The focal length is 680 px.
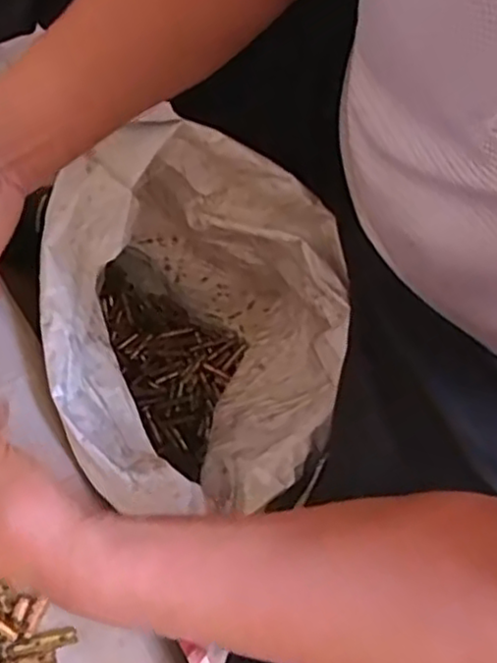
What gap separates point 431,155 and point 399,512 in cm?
18.0

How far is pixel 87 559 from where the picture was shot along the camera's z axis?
30.9 cm

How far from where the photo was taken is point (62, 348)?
18.11 inches

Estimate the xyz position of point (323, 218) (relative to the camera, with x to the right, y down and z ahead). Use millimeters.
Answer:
(60, -92, 564)

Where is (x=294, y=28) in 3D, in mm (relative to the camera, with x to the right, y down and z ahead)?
(32, -217, 492)

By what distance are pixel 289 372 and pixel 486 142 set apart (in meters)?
0.346

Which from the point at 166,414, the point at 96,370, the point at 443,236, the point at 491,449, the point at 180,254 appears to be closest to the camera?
the point at 443,236

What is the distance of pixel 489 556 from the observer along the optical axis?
31.9 centimetres

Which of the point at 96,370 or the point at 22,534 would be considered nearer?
the point at 22,534

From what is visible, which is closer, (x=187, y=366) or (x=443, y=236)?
(x=443, y=236)

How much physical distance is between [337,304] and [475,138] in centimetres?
24.4

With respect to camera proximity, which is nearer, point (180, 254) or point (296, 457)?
point (296, 457)

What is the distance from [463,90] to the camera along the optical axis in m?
0.315

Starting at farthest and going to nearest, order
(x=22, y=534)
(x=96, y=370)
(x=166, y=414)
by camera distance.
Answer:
(x=166, y=414) > (x=96, y=370) > (x=22, y=534)

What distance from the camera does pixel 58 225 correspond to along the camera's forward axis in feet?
1.505

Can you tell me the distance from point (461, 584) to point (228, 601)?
0.103 metres

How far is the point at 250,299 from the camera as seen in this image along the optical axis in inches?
29.39

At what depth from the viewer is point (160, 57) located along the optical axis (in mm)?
418

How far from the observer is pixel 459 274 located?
379mm

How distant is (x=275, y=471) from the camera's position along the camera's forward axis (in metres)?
0.486

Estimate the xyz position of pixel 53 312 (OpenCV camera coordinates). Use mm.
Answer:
(-133, -13, 458)

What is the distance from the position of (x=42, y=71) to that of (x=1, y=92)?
28 millimetres

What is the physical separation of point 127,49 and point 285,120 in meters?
0.154
